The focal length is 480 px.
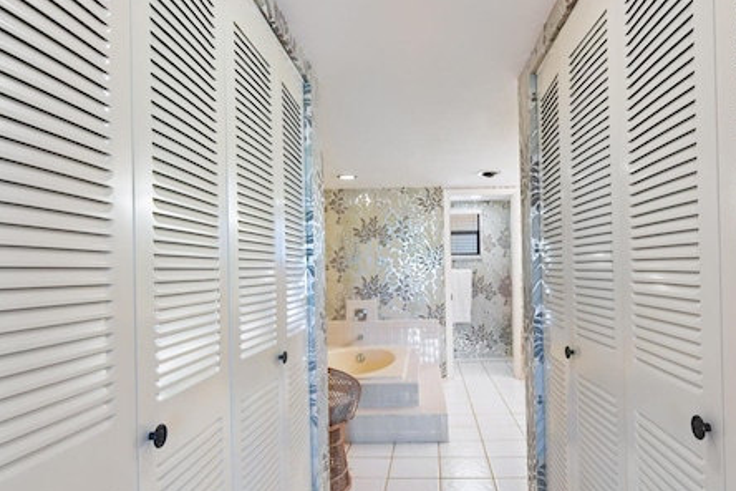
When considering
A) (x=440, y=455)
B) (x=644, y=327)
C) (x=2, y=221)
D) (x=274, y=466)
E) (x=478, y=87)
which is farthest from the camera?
(x=440, y=455)

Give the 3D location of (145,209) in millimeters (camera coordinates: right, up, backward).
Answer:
(-402, 62, -918)

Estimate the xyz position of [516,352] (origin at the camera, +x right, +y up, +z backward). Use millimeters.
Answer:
(1747, -1253, -5364)

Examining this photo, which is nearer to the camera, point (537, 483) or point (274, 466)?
point (274, 466)

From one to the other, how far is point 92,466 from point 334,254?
5038 millimetres

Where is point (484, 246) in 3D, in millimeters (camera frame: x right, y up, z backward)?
(1671, -21, -6598)

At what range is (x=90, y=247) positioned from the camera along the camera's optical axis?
77 centimetres

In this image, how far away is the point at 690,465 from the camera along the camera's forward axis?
0.87 m

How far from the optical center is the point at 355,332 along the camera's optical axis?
5514mm

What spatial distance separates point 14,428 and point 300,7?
1563 millimetres

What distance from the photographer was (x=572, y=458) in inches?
63.2

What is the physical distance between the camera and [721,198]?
0.78 meters

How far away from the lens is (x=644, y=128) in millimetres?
1092

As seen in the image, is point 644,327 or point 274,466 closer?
point 644,327

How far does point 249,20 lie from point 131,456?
1.25m

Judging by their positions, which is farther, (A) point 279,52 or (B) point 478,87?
(B) point 478,87

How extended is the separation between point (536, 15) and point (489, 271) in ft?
16.7

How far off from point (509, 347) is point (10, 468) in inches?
253

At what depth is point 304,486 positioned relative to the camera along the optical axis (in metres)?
1.99

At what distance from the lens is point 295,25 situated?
6.19 ft

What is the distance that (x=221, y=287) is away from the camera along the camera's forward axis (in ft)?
4.13

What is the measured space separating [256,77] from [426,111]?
4.68 ft

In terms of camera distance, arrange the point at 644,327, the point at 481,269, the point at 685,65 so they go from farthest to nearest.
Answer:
the point at 481,269
the point at 644,327
the point at 685,65
